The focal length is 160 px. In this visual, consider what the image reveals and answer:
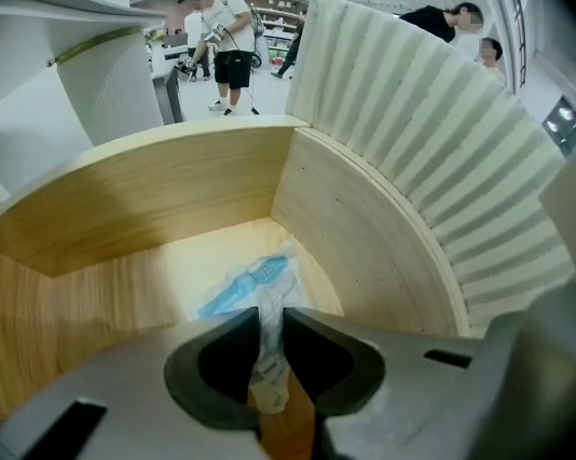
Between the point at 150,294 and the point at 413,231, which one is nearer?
the point at 413,231

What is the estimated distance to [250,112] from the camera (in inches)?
69.00

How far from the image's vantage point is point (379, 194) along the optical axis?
80 mm

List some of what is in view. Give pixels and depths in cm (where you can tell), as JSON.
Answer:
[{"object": "open light wooden drawer", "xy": [138, 205], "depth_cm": 7.7}, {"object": "crumpled white-and-blue wrapper", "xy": [246, 286]}]

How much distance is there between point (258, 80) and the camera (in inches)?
100.44

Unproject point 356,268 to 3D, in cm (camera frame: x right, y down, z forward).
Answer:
(4.9, 2.7, 11.1)

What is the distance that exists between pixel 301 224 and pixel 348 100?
98 millimetres

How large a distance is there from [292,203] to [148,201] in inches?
4.15

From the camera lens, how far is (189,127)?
0.064 metres

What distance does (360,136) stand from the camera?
0.254 feet

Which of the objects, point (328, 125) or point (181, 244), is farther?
point (181, 244)

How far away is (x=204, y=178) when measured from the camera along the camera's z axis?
0.089 m

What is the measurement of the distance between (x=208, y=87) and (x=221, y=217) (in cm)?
331.3

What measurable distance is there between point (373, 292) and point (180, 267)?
15.3 centimetres

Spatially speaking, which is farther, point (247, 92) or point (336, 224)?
point (247, 92)

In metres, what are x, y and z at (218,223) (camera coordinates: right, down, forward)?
(-0.062, -0.006, 0.137)

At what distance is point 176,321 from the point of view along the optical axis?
0.324 ft

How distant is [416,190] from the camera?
0.236 feet
